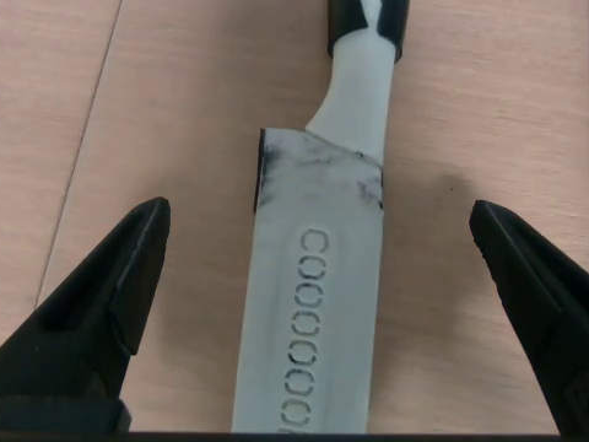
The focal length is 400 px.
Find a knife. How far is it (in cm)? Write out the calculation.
Location: (318, 221)
Opposite edges: (254, 209), (383, 222)
Apparent size = sqrt((383 - 254)^2 + (222 - 209)^2) = 130 px
Physical size: about 4.1 cm
Distance from the camera = focal length * physical size / apparent size = 400 * 4.1 / 130 = 12.6 cm
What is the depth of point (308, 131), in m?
0.134
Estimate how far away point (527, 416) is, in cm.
12.3
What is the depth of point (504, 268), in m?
0.106
